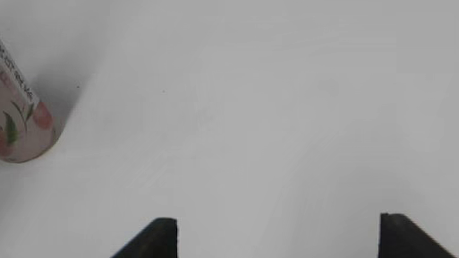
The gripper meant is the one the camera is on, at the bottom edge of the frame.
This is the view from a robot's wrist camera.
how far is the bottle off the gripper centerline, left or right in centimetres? left 22.4
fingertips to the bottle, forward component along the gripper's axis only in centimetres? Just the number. 28.1
